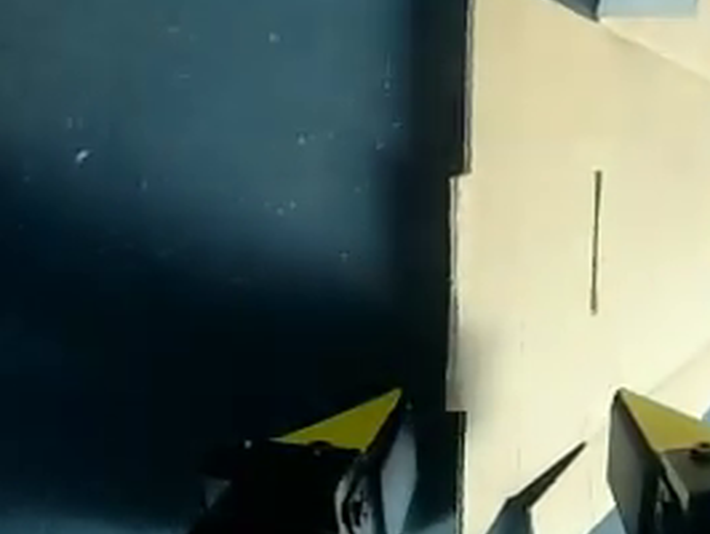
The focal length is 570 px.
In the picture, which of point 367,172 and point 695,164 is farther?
point 695,164

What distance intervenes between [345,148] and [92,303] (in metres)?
0.053

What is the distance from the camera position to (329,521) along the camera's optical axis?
7.4 centimetres

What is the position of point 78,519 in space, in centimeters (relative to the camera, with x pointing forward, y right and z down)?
(7.8, -4.8, 4.1)

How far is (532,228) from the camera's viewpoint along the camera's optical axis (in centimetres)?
13.5

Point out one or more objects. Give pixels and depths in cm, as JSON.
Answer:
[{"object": "box", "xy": [607, 212], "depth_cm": 16.1}]

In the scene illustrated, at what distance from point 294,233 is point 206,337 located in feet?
0.078

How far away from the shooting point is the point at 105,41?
0.238 feet

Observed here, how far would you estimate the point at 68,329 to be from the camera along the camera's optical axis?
0.076 m

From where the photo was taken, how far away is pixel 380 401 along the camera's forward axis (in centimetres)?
10.6

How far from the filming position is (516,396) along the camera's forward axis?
0.451 feet

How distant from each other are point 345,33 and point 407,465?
85 mm

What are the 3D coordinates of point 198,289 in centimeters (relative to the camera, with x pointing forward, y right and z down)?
(8.9, -2.6, 0.4)

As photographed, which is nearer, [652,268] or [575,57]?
[575,57]

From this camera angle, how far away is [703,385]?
25.1cm

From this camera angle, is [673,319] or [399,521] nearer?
[399,521]

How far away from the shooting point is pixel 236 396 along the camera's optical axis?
0.313 ft

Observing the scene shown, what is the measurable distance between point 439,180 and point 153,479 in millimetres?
83
